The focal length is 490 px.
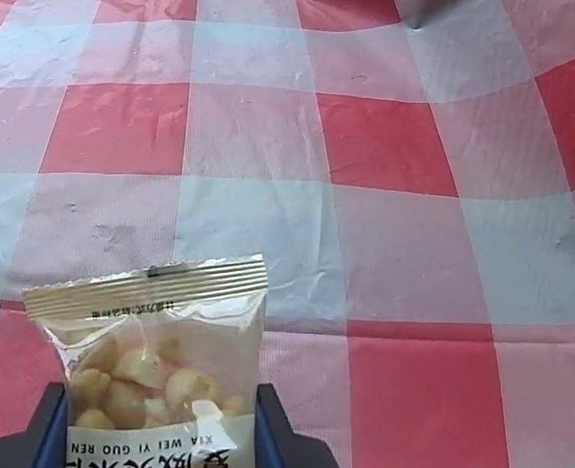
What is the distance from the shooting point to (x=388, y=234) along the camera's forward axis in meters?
0.178

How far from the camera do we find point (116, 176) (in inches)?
6.82

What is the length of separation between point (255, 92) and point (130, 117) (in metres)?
0.056

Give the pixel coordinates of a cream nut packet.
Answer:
(155, 403)

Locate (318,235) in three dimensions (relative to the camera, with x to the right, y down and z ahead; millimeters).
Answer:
(11, 0, 172)

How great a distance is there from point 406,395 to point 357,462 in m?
0.027

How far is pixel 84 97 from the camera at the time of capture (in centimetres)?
19.6

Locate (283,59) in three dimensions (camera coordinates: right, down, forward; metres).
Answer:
(0.001, -0.084, 0.228)

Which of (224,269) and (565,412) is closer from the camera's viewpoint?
(224,269)

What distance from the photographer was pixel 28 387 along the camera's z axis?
12.4 cm

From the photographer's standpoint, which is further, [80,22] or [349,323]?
[80,22]

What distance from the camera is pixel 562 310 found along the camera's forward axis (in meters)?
0.171

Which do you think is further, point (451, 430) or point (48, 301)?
point (451, 430)

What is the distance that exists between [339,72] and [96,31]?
0.124 meters

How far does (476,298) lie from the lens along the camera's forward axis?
16.9 centimetres

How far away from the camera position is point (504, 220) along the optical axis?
0.625 feet

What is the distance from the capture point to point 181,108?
19.8 centimetres

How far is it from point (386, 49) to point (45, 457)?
0.234 m
